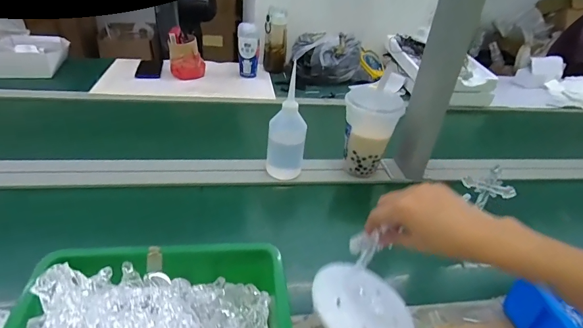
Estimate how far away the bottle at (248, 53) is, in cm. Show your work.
Endpoints: (248, 22), (248, 78)
Actual size ≈ 17.7 cm
Apparent size = 78 − 22 = 56 px
Focal length ≈ 370 px
Depth = focal length × actual size ÷ apparent size = 370 × 17.7 ÷ 56 = 116.9 cm
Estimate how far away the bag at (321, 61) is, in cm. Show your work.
Endpoints: (290, 59), (359, 58)
Actual size ≈ 23.3 cm
Apparent size = √((359 − 290)² + (59 − 58)²) = 69 px
Depth = focal length × actual size ÷ apparent size = 370 × 23.3 ÷ 69 = 124.9 cm
